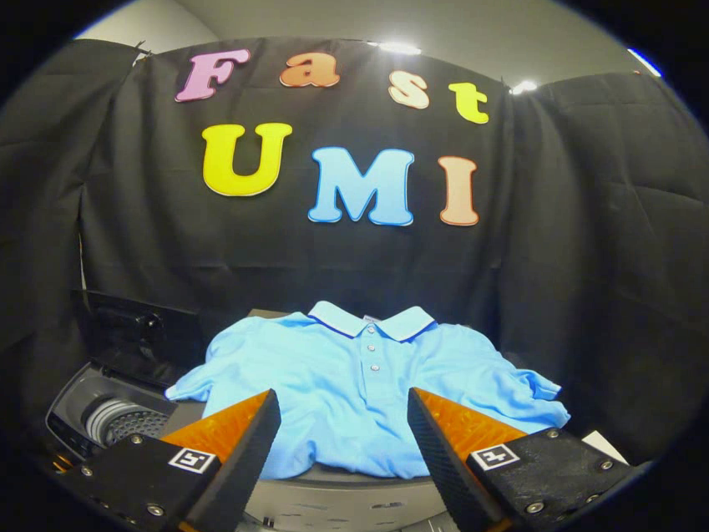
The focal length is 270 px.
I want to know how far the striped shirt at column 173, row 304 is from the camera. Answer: This image doesn't seem to have a striped shirt in it.
